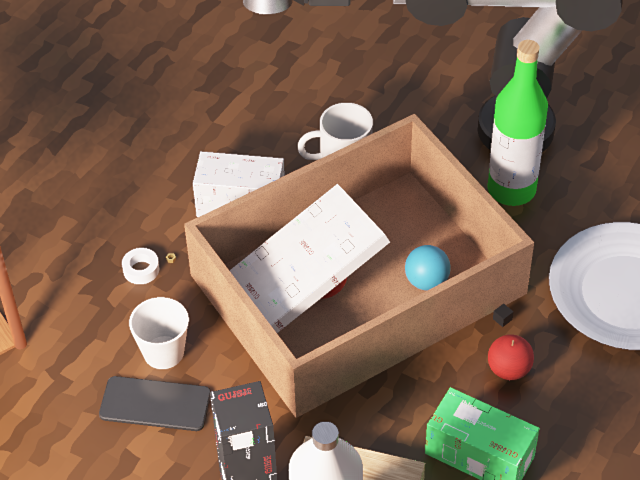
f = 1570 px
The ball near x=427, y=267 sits 2.28 m from the camera.
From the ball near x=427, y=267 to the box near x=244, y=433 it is 0.46 m.
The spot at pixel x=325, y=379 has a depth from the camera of 2.16 m.
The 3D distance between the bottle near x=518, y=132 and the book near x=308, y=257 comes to 0.36 m.
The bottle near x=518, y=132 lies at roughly 2.30 m from the camera.
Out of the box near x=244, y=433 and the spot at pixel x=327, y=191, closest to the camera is the box near x=244, y=433.
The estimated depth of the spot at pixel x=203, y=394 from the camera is 2.21 m.
